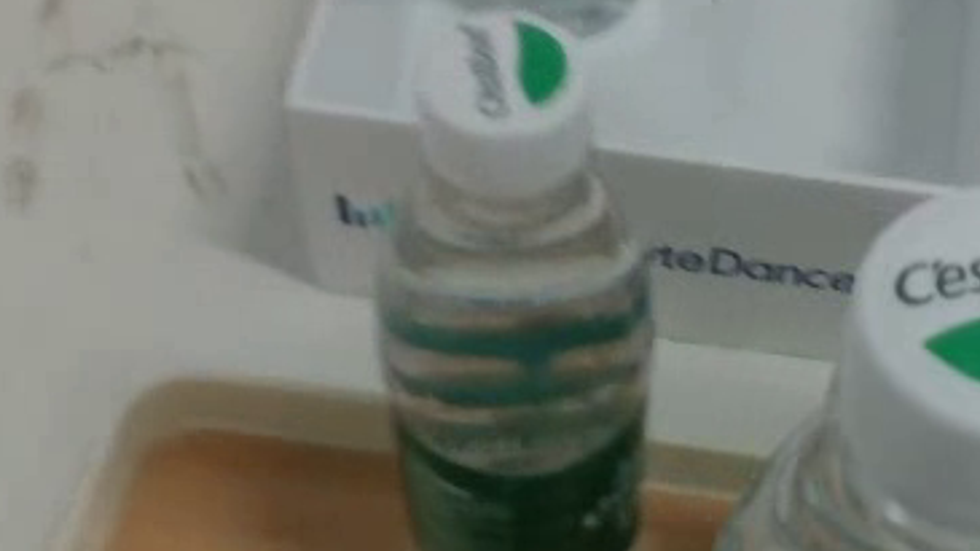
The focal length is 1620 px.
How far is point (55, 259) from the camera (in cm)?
48.8
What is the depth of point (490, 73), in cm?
30.1
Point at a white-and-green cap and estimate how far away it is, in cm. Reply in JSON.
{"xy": [503, 116], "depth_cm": 29.6}
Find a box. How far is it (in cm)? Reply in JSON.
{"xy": [879, 22], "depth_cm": 55.0}
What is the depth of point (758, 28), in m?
0.55
